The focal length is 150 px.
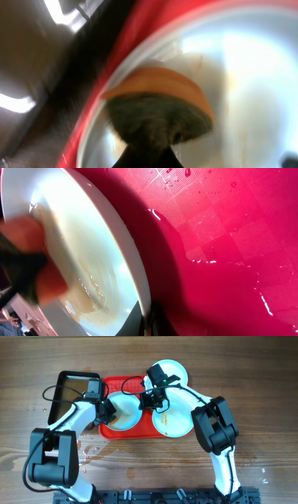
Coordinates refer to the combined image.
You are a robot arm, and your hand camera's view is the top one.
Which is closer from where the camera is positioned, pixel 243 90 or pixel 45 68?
pixel 45 68

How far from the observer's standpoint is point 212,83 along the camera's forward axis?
0.098 m

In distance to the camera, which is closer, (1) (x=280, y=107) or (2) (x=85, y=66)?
(2) (x=85, y=66)

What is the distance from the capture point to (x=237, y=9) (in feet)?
0.290

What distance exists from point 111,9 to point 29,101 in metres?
0.063

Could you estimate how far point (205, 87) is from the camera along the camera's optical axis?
98 mm

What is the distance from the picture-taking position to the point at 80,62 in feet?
0.255

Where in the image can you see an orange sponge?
(158, 107)

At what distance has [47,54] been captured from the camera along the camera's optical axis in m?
0.073

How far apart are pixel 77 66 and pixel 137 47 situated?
33mm

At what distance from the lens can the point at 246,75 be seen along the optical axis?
101mm

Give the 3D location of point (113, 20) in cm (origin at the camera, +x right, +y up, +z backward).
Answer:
(-1.8, 3.2, -7.6)

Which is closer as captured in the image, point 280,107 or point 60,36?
point 60,36

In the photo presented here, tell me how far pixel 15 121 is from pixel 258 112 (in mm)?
155

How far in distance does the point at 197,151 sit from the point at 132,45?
0.297 feet

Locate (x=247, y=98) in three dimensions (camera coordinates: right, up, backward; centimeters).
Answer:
(7.0, -1.0, -10.7)

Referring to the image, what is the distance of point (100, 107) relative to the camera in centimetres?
8.4

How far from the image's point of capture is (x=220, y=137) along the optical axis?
0.114m
